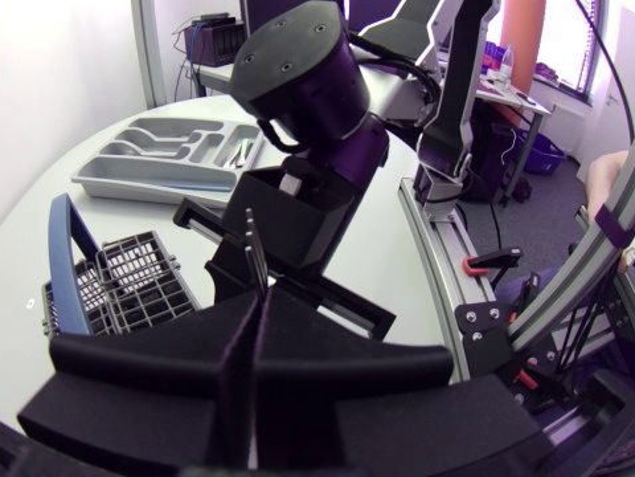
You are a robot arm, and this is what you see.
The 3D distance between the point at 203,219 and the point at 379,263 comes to 30.3 centimeters.
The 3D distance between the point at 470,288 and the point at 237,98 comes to 37.3 centimeters.
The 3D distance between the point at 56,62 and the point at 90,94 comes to 20.9 centimeters.
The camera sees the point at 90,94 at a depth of 70.6 centimeters.
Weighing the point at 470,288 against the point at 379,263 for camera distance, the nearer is the point at 470,288.
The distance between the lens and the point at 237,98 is 11.9 centimeters.
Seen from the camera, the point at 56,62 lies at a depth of 49.9 centimeters.
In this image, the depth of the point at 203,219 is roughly 19.6 centimeters.
